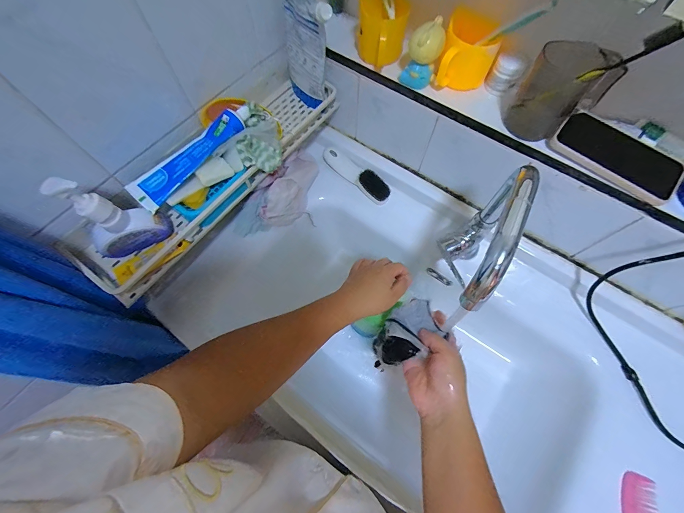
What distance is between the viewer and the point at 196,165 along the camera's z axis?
0.426 m

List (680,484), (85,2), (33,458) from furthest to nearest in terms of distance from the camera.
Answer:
1. (680,484)
2. (85,2)
3. (33,458)

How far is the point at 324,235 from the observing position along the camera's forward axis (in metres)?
0.621

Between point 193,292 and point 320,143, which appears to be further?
point 320,143

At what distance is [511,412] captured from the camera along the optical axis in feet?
1.690

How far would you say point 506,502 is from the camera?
443 mm

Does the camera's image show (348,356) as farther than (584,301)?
Yes

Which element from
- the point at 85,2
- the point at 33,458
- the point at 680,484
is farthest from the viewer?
the point at 680,484

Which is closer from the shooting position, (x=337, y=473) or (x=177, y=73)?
(x=337, y=473)

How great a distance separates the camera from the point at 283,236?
58.4cm

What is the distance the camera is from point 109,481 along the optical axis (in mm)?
182

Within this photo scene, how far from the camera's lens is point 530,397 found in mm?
506

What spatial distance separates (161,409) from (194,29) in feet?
1.517

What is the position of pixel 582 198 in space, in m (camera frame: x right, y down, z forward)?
(0.334, -0.081, 0.408)

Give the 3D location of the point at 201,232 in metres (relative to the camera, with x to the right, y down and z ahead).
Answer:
(-0.217, -0.037, 0.454)

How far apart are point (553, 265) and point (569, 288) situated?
44mm

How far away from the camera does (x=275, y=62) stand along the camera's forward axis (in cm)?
51.1

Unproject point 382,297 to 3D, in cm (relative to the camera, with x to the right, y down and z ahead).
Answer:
(5.3, 5.3, 37.9)

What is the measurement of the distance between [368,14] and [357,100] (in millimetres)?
127

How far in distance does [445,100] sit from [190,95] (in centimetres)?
38.3

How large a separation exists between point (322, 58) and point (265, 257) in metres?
0.360

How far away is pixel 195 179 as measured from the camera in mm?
430

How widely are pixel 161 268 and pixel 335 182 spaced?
1.109 feet
